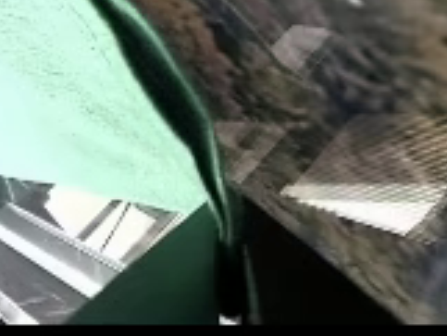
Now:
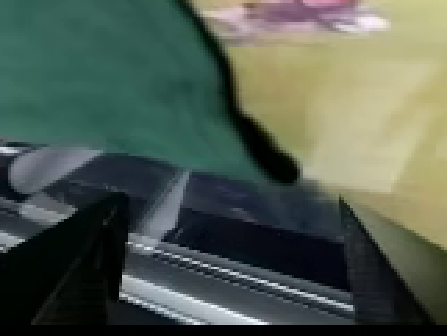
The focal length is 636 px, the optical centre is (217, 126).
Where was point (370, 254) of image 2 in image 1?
on the gripper
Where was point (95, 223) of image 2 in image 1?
on the gripper
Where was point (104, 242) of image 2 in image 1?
on the gripper
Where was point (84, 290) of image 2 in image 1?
on the gripper
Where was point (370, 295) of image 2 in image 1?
on the gripper
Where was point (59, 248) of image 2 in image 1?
on the gripper
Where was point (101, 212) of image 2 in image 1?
on the gripper
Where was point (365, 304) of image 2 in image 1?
on the gripper
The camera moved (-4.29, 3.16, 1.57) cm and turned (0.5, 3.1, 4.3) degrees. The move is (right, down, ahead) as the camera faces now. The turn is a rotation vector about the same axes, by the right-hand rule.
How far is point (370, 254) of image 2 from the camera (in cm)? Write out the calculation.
In image 1: it moves with the camera, so can't triangulate
Depth by eye: about 13.9 cm
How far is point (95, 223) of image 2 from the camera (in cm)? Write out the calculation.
In image 1: it moves with the camera, so can't triangulate
Depth by eye: about 14.2 cm
